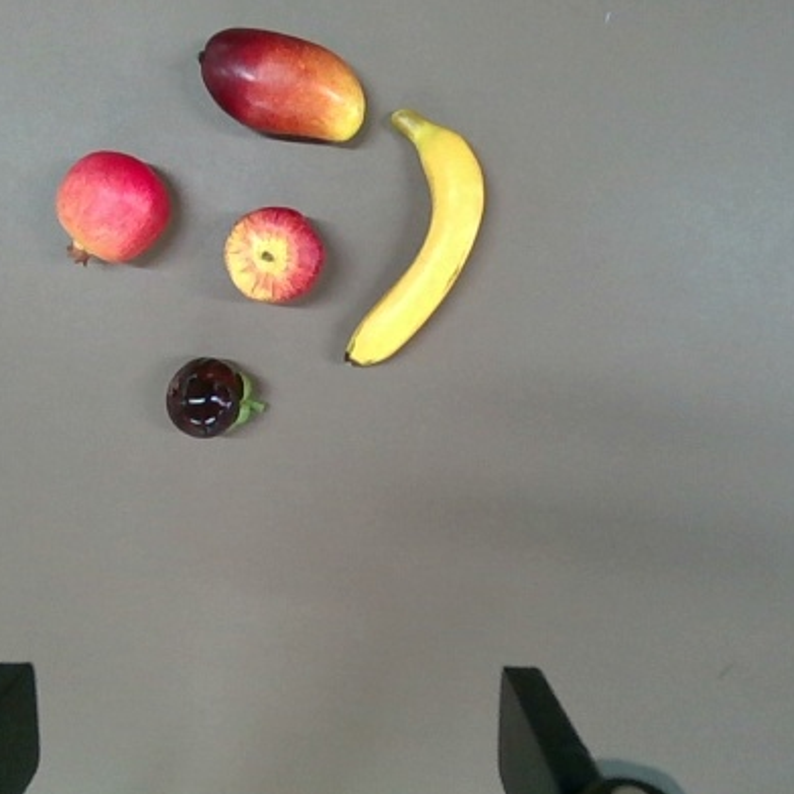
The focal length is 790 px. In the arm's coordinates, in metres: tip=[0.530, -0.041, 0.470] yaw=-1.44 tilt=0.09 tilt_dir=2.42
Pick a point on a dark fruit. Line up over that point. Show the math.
Dark fruit: at (210, 392)
Spot straight below the gripper: (343, 402)
Gap right in the picture: about -0.098 m
Gap up in the picture: about 0.014 m
Picture right, in the arm's axes = (cos(yaw), sin(yaw)) = (cos(-1.44), sin(-1.44)) = (0.130, -0.991)
Picture up, in the arm's axes = (-sin(yaw), cos(yaw)) = (0.991, 0.130)
Move = gap right * picture right + gap up * picture up = -0.098 * (0.130, -0.991) + 0.014 * (0.991, 0.130) = (0.001, 0.099) m
Goal = tip + move = (0.530, -0.041) + (0.001, 0.099) = (0.531, 0.058) m
Distance to move = sqrt(0.001^2 + 0.099^2) = 0.099 m
Lined up already (within 0.02 m)? 0.099 >= 0.02, so no
